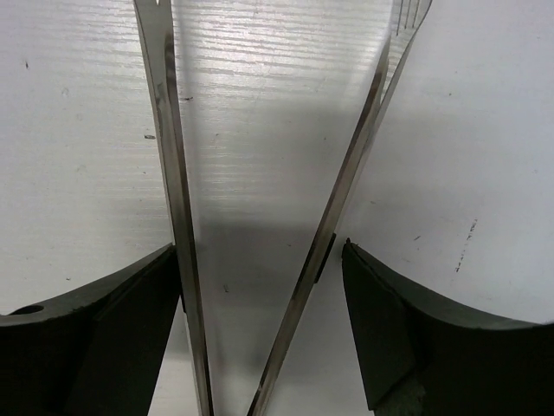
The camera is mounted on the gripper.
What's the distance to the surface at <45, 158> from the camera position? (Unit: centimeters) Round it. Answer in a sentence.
The depth of the surface at <45, 158> is 14 centimeters.
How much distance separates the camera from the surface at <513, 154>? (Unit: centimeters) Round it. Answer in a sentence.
The distance from the camera to the surface at <513, 154> is 14 centimeters.
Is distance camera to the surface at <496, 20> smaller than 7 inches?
yep
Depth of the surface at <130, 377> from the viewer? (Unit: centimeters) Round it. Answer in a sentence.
Looking through the camera, the surface at <130, 377> is about 10 centimeters away.
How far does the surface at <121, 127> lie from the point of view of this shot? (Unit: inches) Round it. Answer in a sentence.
Measured from the camera, the surface at <121, 127> is 5 inches away.
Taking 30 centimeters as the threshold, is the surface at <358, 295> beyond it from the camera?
nope
